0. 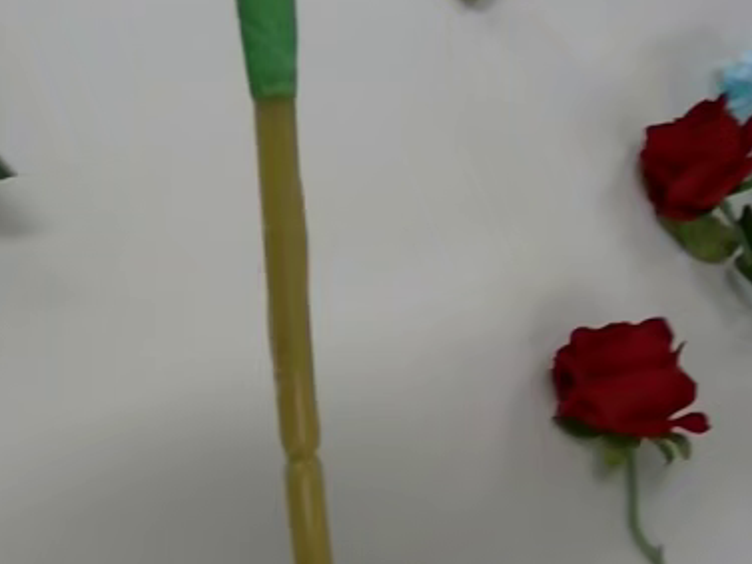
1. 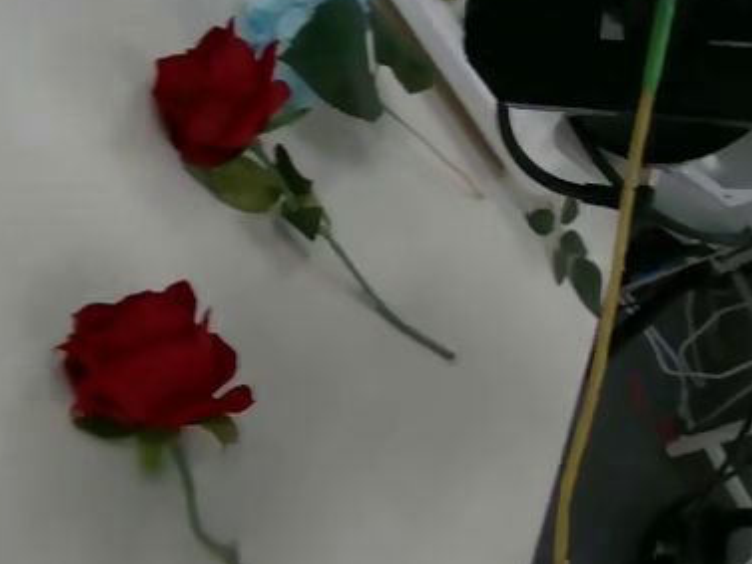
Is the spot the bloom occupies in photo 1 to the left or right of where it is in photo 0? left
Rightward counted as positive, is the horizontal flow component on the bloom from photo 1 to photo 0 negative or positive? positive
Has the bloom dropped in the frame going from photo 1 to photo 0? yes
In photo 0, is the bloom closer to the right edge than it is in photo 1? yes
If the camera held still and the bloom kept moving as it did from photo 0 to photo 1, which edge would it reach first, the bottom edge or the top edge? the top edge
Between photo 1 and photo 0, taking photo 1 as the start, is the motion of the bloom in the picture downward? yes
